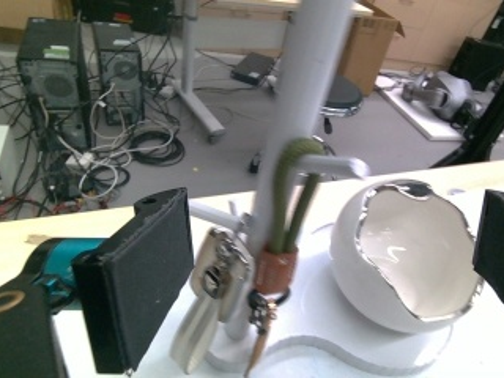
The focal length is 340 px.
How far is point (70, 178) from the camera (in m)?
1.191
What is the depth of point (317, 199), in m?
0.467
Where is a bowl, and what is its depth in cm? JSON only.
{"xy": [405, 252], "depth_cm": 34.6}
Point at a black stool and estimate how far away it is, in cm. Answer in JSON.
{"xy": [344, 95], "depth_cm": 122.2}
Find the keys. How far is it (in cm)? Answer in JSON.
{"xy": [213, 290], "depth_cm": 20.5}
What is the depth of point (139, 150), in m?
1.406
